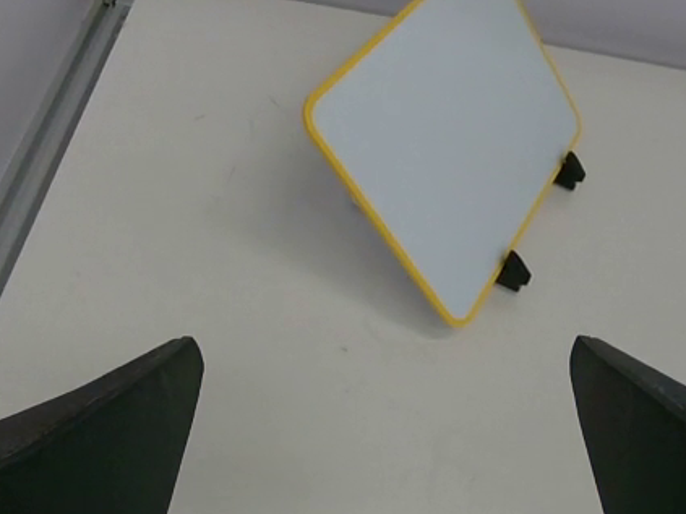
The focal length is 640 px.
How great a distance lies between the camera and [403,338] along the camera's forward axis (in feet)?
1.651

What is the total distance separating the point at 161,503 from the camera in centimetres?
12.6

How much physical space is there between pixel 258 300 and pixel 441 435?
0.578 ft

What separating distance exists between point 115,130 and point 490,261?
357mm

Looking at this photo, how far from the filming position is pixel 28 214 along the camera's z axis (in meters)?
0.546

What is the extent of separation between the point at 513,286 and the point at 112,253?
328 mm

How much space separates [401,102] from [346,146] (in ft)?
0.246

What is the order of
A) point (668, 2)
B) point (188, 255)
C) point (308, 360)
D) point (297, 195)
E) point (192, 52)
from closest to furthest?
1. point (308, 360)
2. point (188, 255)
3. point (297, 195)
4. point (192, 52)
5. point (668, 2)

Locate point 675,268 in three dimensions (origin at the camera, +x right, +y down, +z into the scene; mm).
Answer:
(312, 11, 573)

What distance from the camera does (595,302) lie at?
0.542m

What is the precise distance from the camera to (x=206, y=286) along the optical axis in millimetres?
514

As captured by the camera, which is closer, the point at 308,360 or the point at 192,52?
the point at 308,360

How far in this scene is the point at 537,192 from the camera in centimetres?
57.2

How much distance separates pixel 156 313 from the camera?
496mm

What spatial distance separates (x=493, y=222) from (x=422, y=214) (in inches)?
3.32

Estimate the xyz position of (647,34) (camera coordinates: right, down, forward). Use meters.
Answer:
(0.380, -0.277, 0.768)

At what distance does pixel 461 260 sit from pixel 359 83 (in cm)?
15.9

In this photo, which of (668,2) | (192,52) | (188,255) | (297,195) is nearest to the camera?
(188,255)

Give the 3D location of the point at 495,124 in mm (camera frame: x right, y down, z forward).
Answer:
(134, -116, 550)

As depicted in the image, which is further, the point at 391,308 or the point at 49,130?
the point at 49,130

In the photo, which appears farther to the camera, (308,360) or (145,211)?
(145,211)

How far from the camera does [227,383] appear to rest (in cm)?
46.9

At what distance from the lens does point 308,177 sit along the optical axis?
587mm
